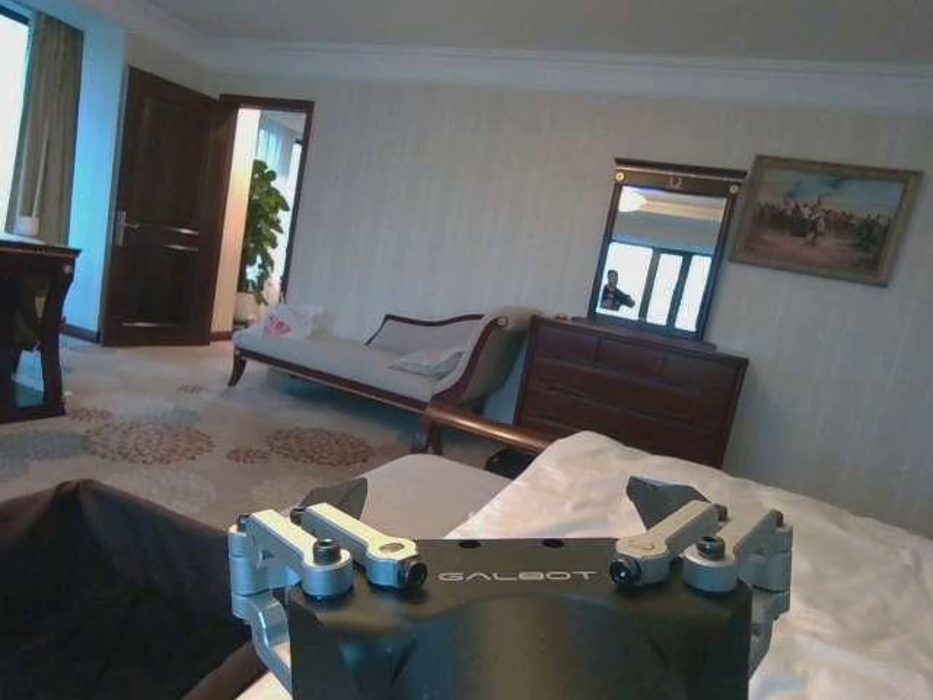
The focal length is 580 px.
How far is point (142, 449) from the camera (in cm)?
332.1
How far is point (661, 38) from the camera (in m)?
4.179
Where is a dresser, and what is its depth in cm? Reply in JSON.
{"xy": [656, 393], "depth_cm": 406.7}
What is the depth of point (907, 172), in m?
4.035
